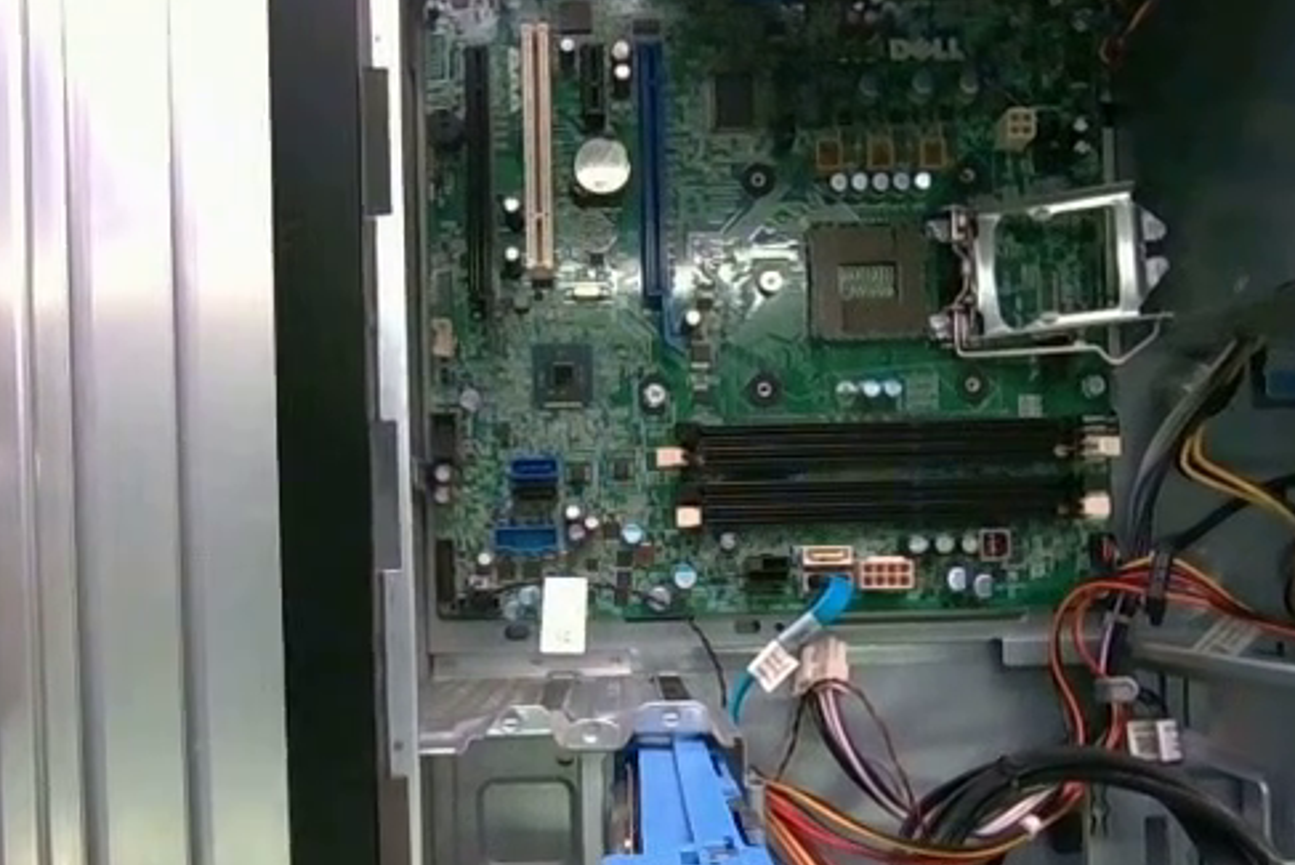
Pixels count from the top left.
Could you tell me whether the square chip at (862, 267) would fit into a gap 69mm wide? True or false?
True

Give the depth of the square chip at (862, 267) relative to the camera. Tell me briefly.
Depth: 376mm.

